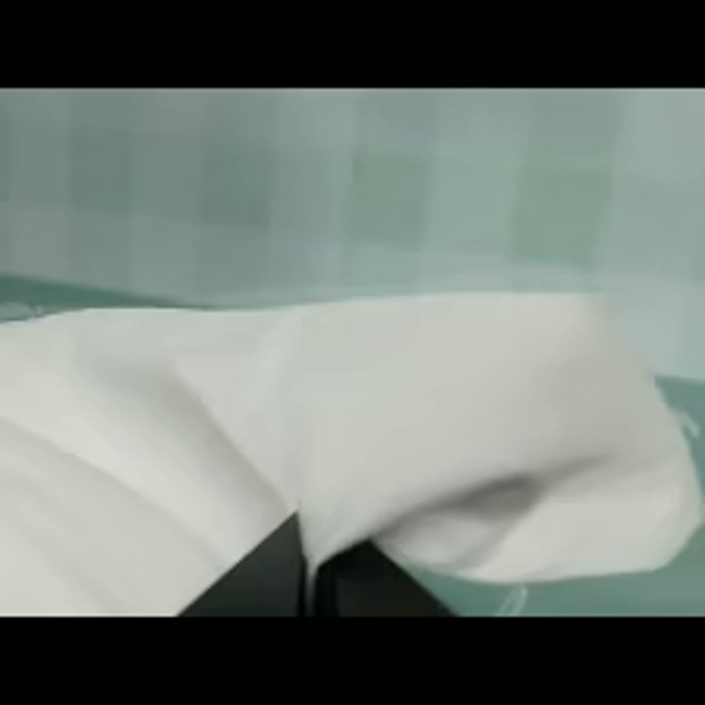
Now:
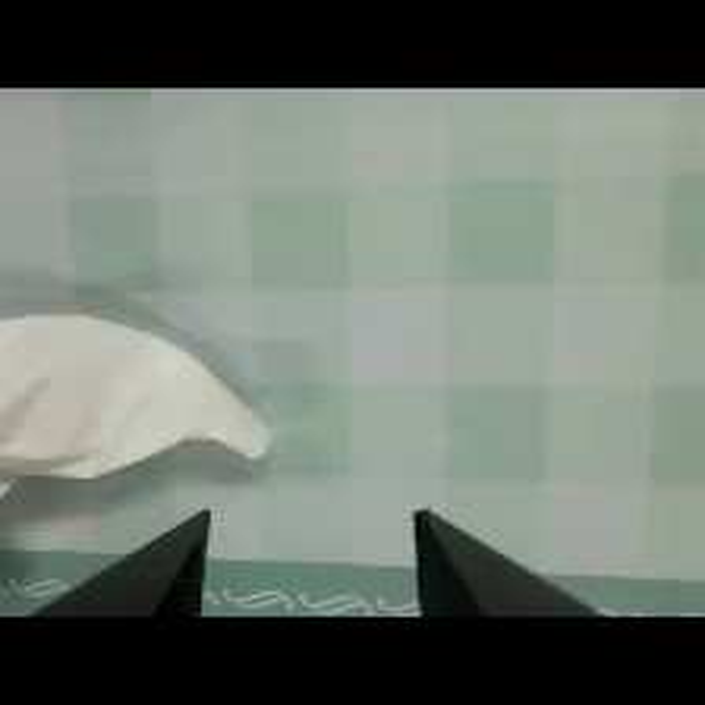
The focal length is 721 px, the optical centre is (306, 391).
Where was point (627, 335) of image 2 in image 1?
out of view
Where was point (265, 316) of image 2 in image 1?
out of view
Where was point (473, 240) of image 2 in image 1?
out of view
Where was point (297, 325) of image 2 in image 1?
out of view
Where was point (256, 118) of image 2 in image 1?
out of view
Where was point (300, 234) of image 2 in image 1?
out of view
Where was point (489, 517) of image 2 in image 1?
out of view
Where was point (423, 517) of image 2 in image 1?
on the gripper
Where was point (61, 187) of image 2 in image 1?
out of view
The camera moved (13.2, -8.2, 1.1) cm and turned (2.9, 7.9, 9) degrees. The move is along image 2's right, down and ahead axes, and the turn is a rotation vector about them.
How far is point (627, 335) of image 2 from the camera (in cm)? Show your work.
In image 1: out of view, so can't triangulate
Depth: about 28.5 cm
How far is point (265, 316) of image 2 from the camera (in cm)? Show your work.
In image 1: out of view, so can't triangulate
Depth: about 30.6 cm
